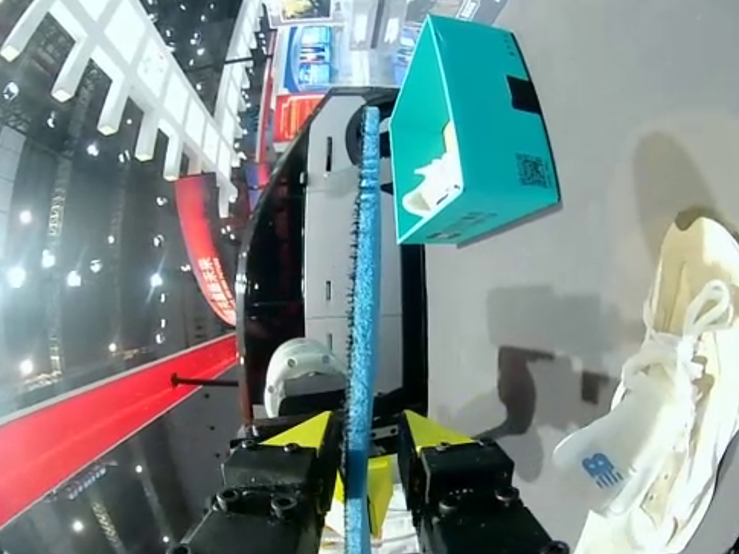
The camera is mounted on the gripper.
camera range to the spot at pixel (137, 166): 4.86 m.
depth reading for the spot at pixel (125, 433): 4.01 m.
lens-to-spot at pixel (142, 311) distance: 5.07 m.
distance camera to the spot at pixel (179, 315): 5.59 m.
camera-nearest of the spot at pixel (302, 282) and the spot at pixel (256, 116): The spot at pixel (302, 282).
the spot at pixel (293, 309) camera range: 2.65 m.
real distance the spot at pixel (256, 116) to the spot at pixel (179, 315): 4.54 m.
